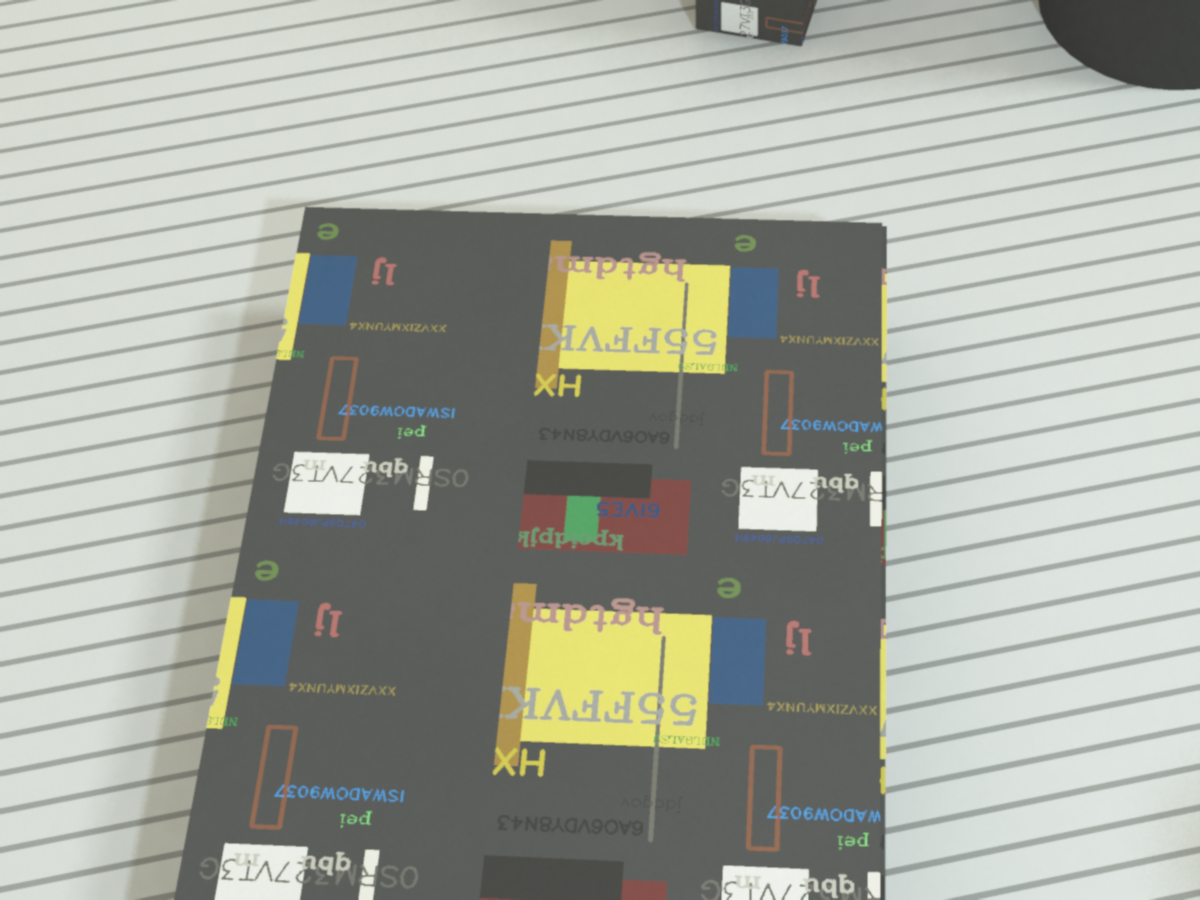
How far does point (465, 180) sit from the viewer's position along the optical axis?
59.6cm

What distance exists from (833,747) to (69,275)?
217mm

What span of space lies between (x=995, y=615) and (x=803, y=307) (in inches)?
2.84

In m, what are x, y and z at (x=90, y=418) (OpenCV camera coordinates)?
(-0.108, -0.007, 0.556)

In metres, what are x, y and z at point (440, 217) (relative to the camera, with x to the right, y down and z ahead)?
(-0.033, -0.048, 0.546)

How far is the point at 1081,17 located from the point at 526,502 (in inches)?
7.68

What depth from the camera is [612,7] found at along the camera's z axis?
0.629 m

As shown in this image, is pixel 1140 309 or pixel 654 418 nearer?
pixel 654 418

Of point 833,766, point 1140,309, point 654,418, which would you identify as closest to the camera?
point 833,766

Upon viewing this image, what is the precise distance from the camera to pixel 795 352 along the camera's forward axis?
1.707 feet

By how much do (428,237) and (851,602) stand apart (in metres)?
0.124

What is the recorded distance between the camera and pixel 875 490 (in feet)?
1.636

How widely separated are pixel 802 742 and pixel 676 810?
0.026 meters

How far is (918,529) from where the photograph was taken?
0.531 m

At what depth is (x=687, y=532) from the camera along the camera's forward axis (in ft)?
1.621

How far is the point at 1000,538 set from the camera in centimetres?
52.9

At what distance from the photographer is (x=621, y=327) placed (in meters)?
0.526

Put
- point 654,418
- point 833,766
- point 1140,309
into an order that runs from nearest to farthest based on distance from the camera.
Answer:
point 833,766, point 654,418, point 1140,309

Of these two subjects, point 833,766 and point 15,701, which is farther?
point 15,701

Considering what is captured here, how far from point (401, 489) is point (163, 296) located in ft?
0.337

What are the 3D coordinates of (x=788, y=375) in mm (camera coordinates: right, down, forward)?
(37, -15, 517)

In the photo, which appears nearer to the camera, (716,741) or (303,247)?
(716,741)

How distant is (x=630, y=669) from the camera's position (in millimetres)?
475
